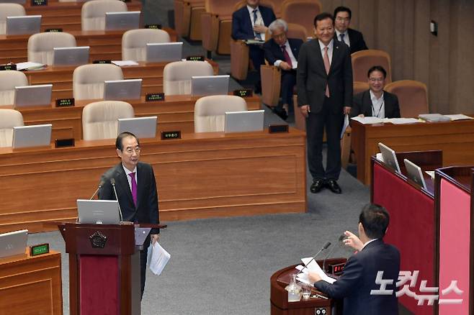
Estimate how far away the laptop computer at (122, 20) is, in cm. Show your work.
Edges: (105, 21), (140, 20)
Physical size ≈ 39.9 cm
Apparent size = √((140 - 105)² + (21 - 20)²) = 35 px
Focal length ≈ 2070 px
Depth = focal length · physical size / apparent size = 2070 · 39.9 / 35 = 2359.8 cm
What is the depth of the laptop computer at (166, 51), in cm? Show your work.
Edges: (145, 53), (182, 51)
Physical size ≈ 38.3 cm
Apparent size = √((182 - 145)² + (53 - 51)²) = 37 px
Depth = focal length · physical size / apparent size = 2070 · 38.3 / 37 = 2142.7 cm
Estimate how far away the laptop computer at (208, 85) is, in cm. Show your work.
Edges: (191, 87), (229, 84)
Physical size ≈ 35.7 cm
Apparent size = √((229 - 191)² + (87 - 84)²) = 38 px
Depth = focal length · physical size / apparent size = 2070 · 35.7 / 38 = 1944.7 cm
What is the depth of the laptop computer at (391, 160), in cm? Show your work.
Edges: (378, 143), (401, 174)
Physical size ≈ 24.1 cm
Apparent size = √((401 - 378)² + (174 - 143)²) = 39 px
Depth = focal length · physical size / apparent size = 2070 · 24.1 / 39 = 1279.2 cm
